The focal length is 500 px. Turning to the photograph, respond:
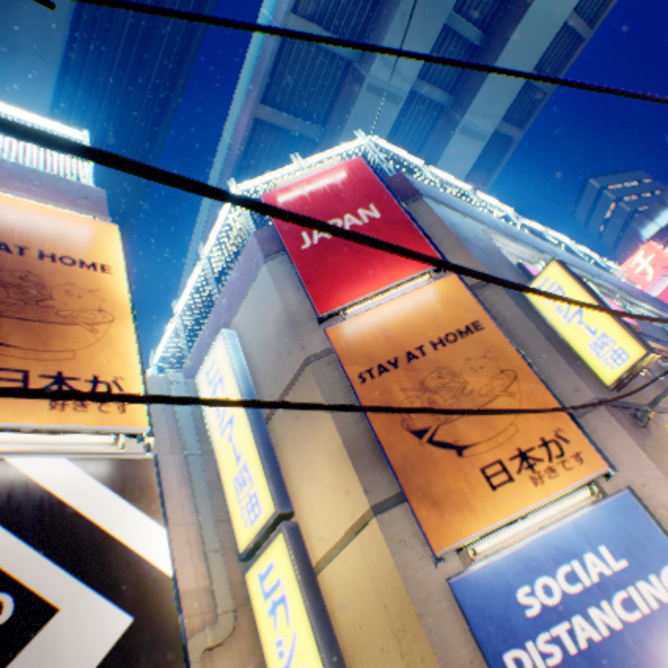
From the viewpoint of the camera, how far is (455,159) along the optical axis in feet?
81.5

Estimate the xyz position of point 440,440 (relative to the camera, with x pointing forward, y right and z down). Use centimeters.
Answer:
(726, 159, 158)

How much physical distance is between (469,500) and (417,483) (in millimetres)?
746

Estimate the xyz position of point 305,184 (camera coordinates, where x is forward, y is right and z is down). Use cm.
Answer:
(1200, -62, -349)

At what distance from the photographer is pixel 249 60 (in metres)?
22.3

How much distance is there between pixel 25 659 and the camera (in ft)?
12.9

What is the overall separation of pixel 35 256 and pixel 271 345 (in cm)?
424

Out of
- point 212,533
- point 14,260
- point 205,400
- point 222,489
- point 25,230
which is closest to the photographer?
point 205,400

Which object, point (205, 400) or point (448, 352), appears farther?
point (448, 352)

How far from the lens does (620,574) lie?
5663 mm

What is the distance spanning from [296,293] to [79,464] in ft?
18.4

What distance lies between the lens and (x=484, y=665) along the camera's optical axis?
563 cm

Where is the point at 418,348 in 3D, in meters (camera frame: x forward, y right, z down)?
(8.38, 1.46, 0.25)

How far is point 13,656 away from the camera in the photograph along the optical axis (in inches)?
154

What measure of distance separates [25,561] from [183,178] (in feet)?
14.3

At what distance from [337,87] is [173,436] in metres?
17.5

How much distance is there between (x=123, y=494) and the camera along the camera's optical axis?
5.30 metres

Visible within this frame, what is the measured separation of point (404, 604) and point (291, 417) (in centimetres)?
383

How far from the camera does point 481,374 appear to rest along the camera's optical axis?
778cm

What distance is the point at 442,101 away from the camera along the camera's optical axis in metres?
23.8

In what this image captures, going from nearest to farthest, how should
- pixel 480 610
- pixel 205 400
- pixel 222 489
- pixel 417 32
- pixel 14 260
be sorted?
pixel 205 400 < pixel 480 610 < pixel 14 260 < pixel 222 489 < pixel 417 32

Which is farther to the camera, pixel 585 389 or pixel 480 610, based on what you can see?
pixel 585 389

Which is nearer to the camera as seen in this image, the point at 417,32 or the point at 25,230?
the point at 25,230
